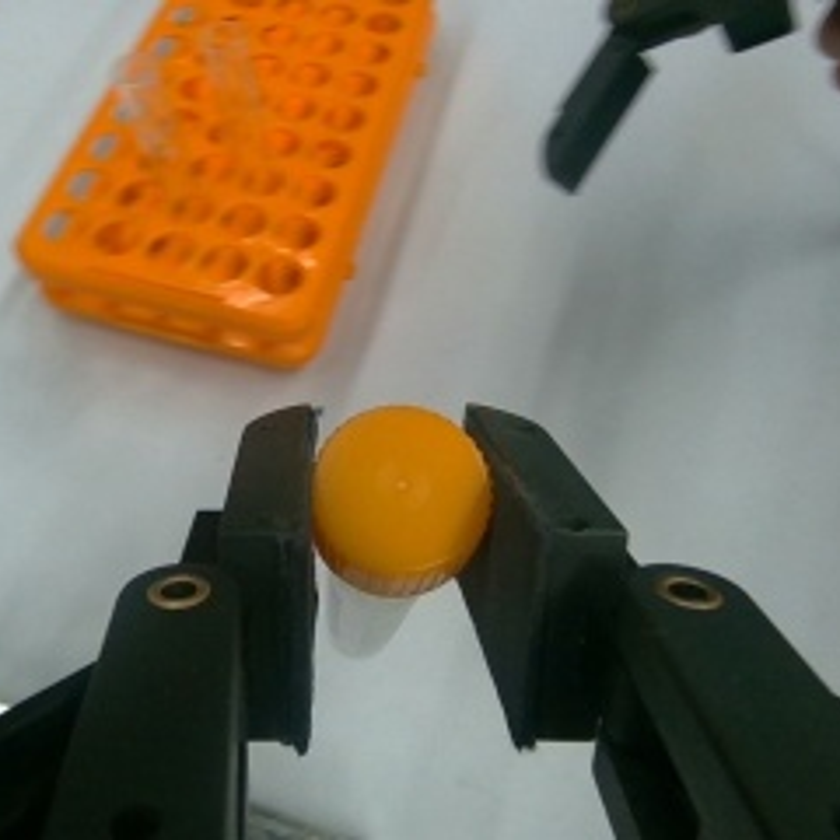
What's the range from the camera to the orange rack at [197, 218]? 12.3 in
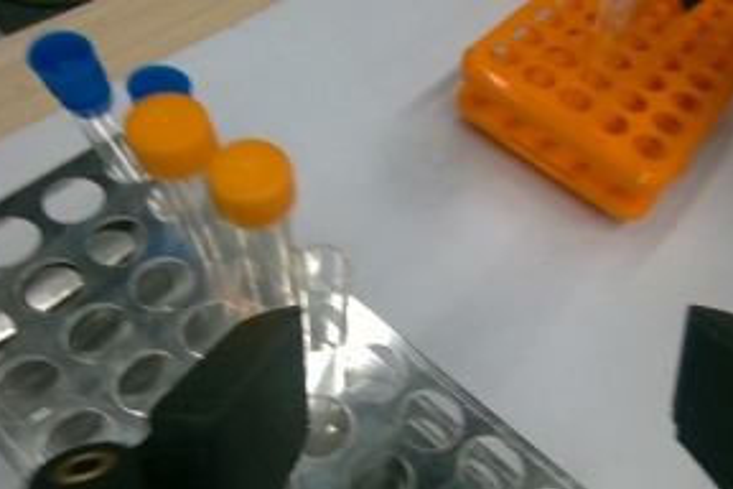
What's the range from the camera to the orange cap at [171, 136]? 5.4 in
